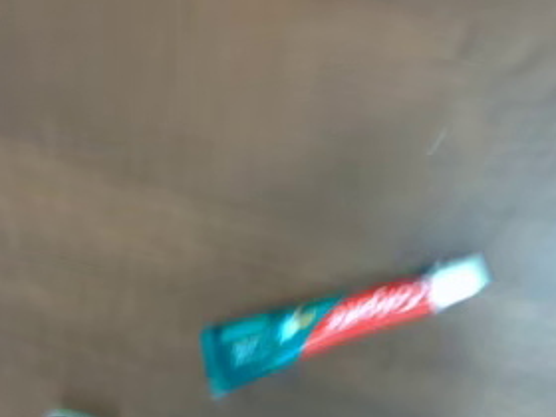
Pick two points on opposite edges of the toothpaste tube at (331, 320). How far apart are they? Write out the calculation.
Physical span: about 15.5 cm
Endpoints: (207, 362), (486, 269)
Apparent span = sqrt((486 - 207)^2 + (362 - 269)^2) = 294 px
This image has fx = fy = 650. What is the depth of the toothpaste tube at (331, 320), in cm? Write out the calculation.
Distance = focal length * physical span / apparent span = 650 * 15.5 / 294 = 34.3 cm
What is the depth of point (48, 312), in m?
0.36
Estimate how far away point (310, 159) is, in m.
0.35
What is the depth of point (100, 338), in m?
0.35
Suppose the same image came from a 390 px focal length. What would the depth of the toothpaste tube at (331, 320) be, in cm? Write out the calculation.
Distance = focal length * physical span / apparent span = 390 * 15.5 / 294 = 20.6 cm
